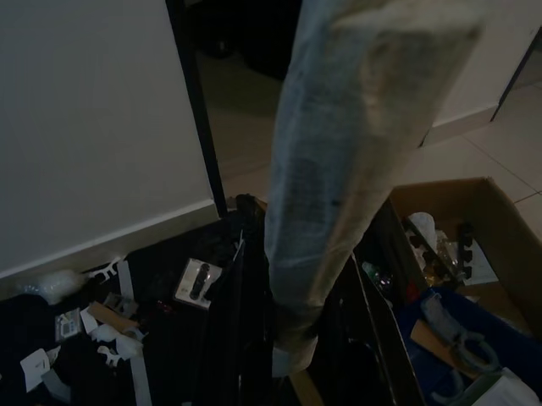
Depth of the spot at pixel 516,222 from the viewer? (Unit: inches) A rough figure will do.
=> 23 in.
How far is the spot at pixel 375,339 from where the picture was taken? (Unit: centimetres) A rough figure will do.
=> 6 cm.
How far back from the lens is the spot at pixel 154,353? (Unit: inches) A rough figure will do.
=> 23 in.
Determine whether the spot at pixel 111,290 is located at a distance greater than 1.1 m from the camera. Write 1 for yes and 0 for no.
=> 0
